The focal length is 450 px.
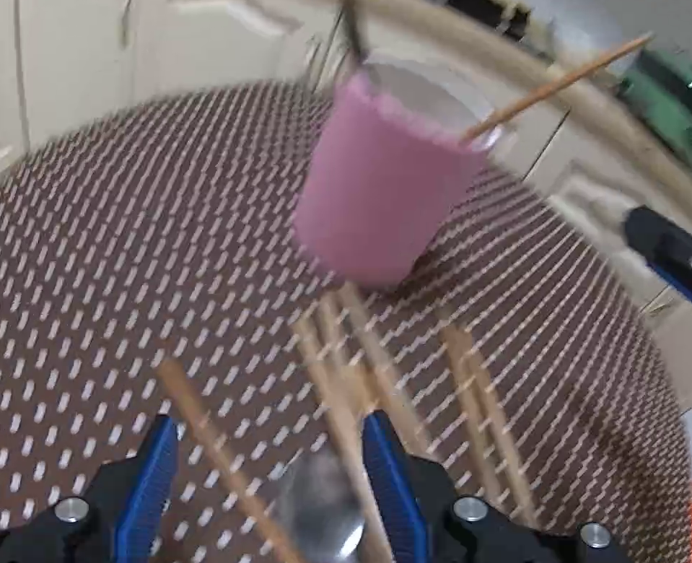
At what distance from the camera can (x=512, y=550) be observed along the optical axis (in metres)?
0.07

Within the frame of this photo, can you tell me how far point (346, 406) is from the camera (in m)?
0.20

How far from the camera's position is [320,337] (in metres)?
0.23

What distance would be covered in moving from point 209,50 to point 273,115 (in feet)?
1.75

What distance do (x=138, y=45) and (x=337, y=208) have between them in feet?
2.66

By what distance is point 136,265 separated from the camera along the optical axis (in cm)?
21.2

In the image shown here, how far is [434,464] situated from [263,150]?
0.27 meters

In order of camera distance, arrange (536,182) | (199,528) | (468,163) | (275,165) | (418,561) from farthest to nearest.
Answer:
(536,182) > (275,165) > (468,163) > (199,528) > (418,561)

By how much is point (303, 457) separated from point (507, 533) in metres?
0.12

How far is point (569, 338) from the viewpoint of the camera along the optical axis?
31.0cm

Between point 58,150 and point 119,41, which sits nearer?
point 58,150

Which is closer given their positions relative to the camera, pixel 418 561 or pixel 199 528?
pixel 418 561

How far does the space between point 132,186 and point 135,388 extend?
0.448 feet

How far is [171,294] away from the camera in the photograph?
8.23 inches

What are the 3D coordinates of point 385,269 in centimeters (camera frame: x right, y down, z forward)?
(2.3, -0.7, 25.4)

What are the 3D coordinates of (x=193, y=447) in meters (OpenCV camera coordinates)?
(-0.061, 0.069, 0.166)

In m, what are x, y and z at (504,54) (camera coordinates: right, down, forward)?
(0.267, -0.361, 0.618)

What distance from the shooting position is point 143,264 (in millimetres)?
214

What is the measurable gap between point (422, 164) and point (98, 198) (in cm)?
18.3

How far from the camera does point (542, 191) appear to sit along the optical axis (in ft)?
2.48

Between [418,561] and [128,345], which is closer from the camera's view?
[418,561]

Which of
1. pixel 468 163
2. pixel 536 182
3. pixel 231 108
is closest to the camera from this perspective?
pixel 468 163

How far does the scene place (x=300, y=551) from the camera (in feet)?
0.51
